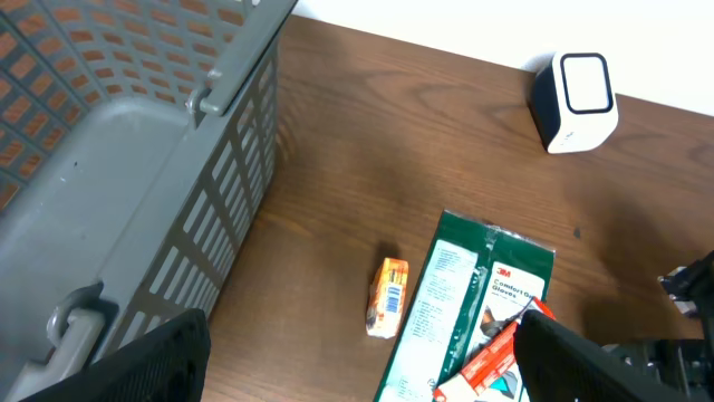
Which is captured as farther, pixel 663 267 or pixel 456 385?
pixel 663 267

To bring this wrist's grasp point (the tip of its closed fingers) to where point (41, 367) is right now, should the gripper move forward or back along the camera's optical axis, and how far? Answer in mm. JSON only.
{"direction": "forward", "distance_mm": 38}

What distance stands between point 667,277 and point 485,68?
14.89 inches

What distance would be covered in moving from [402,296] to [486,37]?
0.42 metres

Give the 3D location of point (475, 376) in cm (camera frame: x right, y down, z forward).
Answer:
(11.7, 17.6, 36.0)

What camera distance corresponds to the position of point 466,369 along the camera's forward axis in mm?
363

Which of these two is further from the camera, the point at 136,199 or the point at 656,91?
the point at 656,91

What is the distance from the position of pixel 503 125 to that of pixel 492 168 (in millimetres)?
78

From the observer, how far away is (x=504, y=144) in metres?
0.52

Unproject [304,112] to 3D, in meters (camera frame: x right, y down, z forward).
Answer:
(-0.075, -0.122, 0.502)

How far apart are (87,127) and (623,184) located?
0.72 metres

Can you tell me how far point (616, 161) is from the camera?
52.7 cm

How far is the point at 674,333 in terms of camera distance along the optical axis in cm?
43.2

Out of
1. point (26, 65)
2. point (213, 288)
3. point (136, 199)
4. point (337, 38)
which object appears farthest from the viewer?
point (337, 38)

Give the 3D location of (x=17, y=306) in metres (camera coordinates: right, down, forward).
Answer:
(-0.342, 0.106, 0.361)

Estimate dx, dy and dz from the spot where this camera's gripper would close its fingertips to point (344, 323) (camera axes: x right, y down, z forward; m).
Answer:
(-0.014, 0.100, 0.301)

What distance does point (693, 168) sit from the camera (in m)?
0.54

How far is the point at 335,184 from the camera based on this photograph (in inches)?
18.19

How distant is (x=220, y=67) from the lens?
0.660 ft

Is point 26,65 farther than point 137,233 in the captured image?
Yes

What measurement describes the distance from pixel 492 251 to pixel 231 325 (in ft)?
1.00

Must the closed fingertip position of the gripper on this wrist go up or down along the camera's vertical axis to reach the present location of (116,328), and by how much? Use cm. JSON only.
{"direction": "down", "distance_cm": 1.9}

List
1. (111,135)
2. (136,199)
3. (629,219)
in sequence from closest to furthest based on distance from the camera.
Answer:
1. (136,199)
2. (111,135)
3. (629,219)

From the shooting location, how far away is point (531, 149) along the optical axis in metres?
0.52

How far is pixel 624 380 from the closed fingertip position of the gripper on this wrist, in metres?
0.06

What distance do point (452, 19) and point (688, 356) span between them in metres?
0.48

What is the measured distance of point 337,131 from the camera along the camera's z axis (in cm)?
49.5
